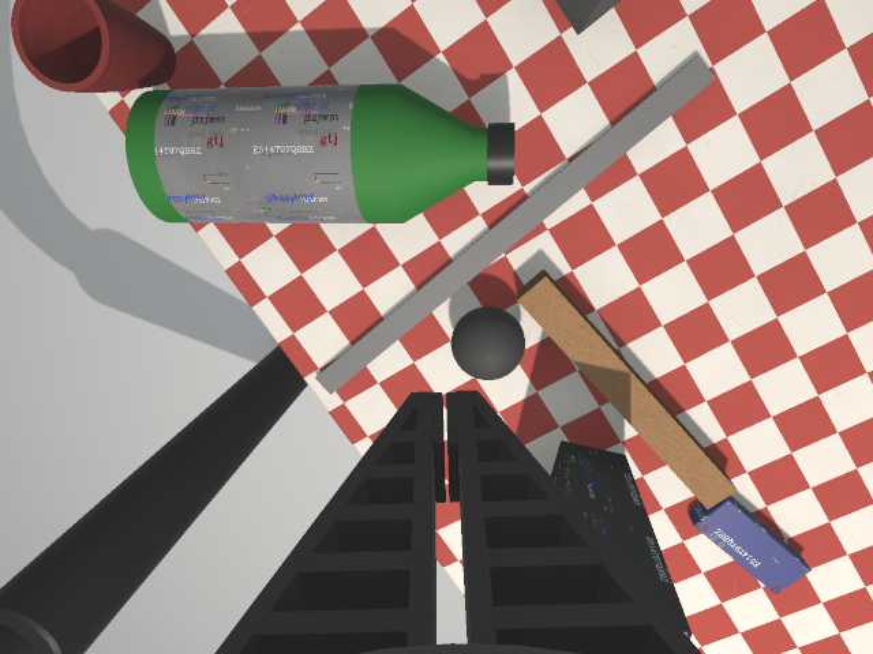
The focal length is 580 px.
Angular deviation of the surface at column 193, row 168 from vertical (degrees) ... 83°
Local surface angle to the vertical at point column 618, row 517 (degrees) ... 0°
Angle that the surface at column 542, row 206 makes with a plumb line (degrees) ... 90°
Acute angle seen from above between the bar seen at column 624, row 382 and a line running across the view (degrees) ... 47°
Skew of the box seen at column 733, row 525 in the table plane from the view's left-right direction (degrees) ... 40°
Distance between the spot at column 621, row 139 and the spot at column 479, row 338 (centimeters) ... 13 cm
